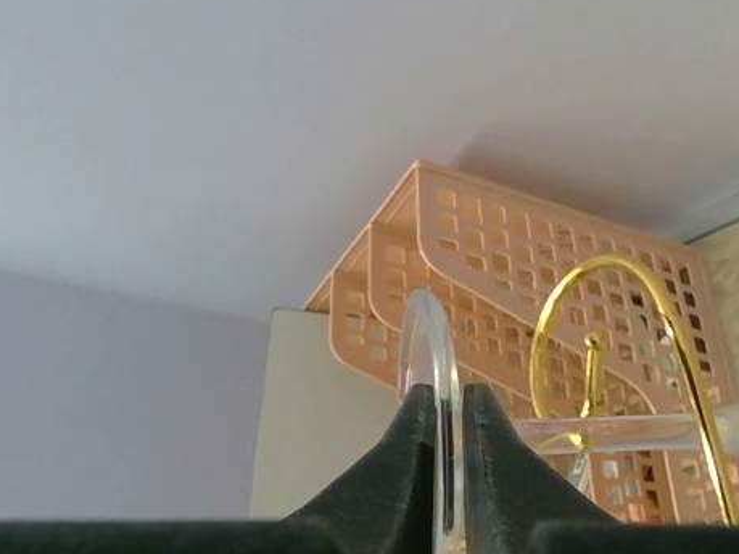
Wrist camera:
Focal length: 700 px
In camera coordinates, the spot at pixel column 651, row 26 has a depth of 38.7cm.
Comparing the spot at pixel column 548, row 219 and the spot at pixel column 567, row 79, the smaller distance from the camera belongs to the spot at pixel column 567, row 79.
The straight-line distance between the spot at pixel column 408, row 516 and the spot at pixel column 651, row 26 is 38.5cm.
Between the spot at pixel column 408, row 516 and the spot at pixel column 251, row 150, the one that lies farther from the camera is the spot at pixel column 251, row 150.
